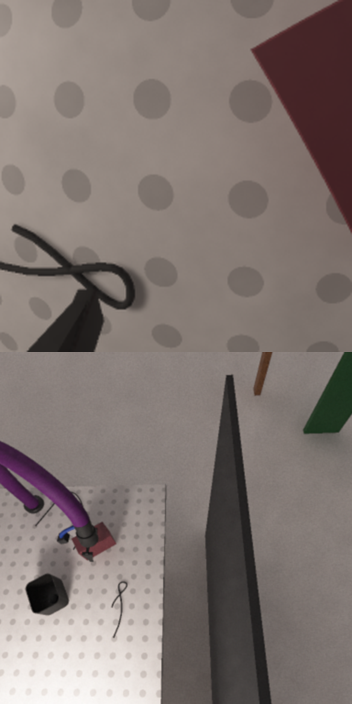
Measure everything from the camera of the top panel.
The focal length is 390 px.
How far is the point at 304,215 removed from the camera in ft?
0.732

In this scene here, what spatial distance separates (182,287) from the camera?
0.868 feet

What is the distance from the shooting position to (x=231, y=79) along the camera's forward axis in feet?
0.697

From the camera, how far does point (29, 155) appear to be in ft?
0.888

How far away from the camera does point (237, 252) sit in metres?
0.244
